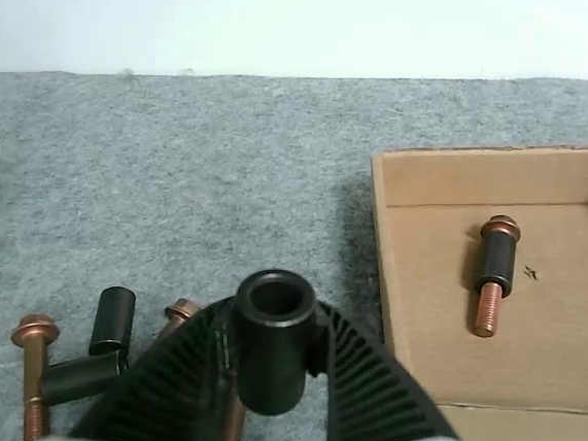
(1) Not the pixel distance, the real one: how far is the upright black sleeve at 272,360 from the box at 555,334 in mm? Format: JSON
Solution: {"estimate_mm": 170}
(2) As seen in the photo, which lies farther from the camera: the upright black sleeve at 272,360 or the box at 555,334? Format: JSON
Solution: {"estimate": "box"}
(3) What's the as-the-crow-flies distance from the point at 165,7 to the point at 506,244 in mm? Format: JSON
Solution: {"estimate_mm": 354}
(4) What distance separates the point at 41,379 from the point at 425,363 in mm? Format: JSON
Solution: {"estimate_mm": 173}
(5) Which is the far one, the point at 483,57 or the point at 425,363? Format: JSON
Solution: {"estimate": "point at 483,57"}
